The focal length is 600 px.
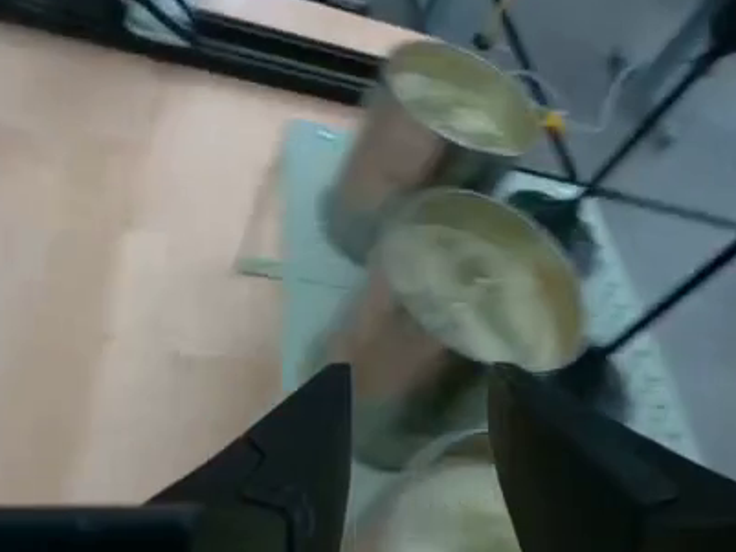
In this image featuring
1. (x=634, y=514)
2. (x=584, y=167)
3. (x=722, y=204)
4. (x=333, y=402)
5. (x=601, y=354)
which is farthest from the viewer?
(x=722, y=204)

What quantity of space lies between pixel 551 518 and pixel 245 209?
426 millimetres

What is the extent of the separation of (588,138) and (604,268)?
2370 mm

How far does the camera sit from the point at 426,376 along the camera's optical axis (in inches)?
7.32

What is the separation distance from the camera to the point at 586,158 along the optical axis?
7.909 ft

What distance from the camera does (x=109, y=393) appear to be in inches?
13.79

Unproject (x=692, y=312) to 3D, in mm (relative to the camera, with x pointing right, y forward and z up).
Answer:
(1141, 2096, -129)

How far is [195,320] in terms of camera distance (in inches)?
15.78

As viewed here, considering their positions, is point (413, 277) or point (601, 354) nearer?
point (413, 277)

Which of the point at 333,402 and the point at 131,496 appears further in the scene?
the point at 131,496

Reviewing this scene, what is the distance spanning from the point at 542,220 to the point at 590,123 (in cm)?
249.9

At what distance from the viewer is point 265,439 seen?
0.074 meters

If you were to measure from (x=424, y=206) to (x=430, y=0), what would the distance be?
2.718m

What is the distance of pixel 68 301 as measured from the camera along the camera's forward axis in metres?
0.377

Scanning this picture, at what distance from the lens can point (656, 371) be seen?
323mm

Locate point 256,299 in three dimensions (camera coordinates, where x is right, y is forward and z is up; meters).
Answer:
(-0.081, 0.429, -0.017)

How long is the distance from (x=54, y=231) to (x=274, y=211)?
0.536 feet

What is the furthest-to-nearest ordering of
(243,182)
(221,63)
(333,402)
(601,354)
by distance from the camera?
(221,63) > (243,182) > (601,354) > (333,402)

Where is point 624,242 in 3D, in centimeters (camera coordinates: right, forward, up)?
(94.5, 220.0, 12.1)

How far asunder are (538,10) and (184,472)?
334.3cm

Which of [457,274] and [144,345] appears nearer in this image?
[457,274]

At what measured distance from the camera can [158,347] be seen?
1.245 ft

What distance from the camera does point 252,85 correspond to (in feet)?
1.891
